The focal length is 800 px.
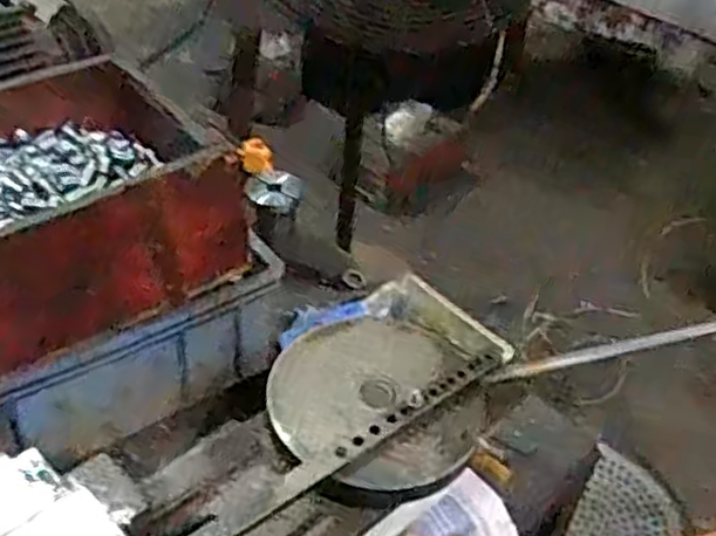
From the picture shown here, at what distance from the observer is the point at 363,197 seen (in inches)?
96.82

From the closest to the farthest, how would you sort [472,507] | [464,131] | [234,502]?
[234,502]
[472,507]
[464,131]

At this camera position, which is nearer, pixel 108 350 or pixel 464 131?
pixel 108 350

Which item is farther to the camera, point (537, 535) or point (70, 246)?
point (537, 535)

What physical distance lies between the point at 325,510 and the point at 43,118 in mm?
519

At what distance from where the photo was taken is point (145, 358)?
0.791 m

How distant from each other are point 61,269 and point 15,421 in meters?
0.153

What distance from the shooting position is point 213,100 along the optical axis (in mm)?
2884

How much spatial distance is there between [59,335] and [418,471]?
33.5 centimetres

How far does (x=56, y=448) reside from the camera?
0.772 m

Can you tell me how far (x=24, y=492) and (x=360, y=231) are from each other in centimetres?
197.0

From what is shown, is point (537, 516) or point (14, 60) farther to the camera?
point (14, 60)

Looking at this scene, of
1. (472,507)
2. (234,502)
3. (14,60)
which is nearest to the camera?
(234,502)

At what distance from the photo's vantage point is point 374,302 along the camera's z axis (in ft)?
3.046

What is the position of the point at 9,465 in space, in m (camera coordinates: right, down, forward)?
(-0.259, 0.147, 0.621)

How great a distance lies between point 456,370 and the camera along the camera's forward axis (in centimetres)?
72.1

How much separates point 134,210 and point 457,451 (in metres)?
0.345

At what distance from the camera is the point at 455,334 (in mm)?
939

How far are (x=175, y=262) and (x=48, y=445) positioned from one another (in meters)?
0.206

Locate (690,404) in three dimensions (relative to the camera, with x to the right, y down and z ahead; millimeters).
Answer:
(792, 323, 1862)

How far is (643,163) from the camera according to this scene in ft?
9.053

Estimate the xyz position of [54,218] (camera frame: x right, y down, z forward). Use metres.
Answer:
(-0.242, -0.041, 0.654)

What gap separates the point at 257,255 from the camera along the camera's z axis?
2.711ft
